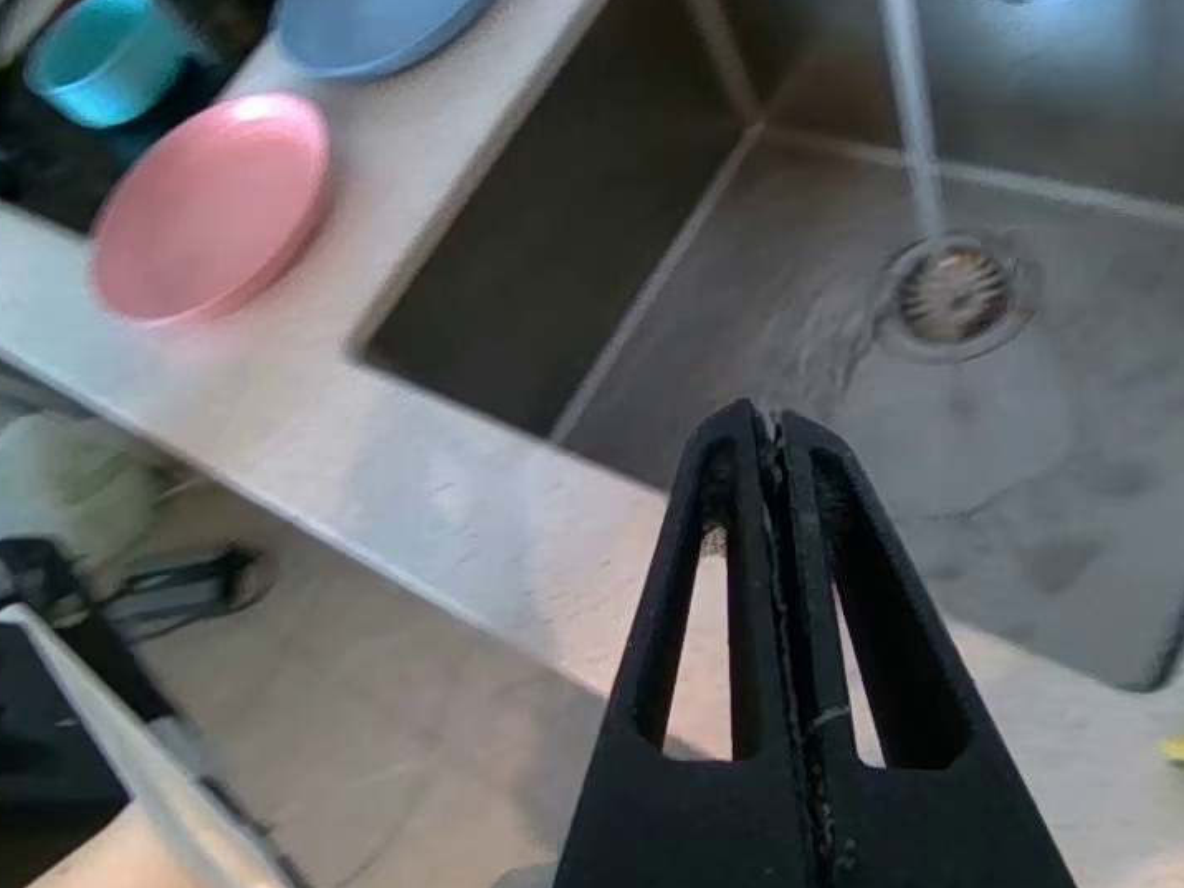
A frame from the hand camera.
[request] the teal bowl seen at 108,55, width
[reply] 12.5 centimetres.
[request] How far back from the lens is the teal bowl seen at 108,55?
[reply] 92.8 centimetres.
